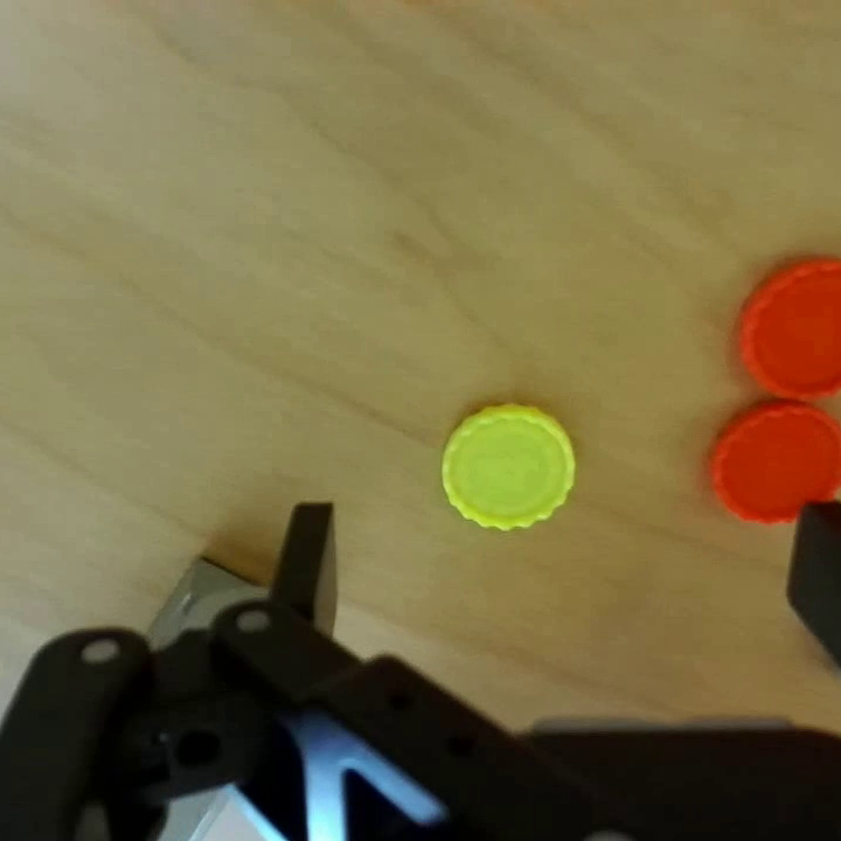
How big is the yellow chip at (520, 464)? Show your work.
Physical span ~ 3.1 cm
Endpoints: (443, 475), (574, 458)
Span in the image = sqrt((574 - 443)**2 + (475 - 458)**2) = 132 px
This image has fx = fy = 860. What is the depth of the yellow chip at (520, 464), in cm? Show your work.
Depth = focal length * physical span / span in the image = 860 * 3.1 / 132 = 20.2 cm
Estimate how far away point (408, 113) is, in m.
0.174
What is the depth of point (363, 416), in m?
0.205
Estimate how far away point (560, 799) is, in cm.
7.4
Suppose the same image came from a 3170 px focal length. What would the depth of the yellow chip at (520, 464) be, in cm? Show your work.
Depth = focal length * physical span / span in the image = 3170 * 3.1 / 132 = 74.4 cm
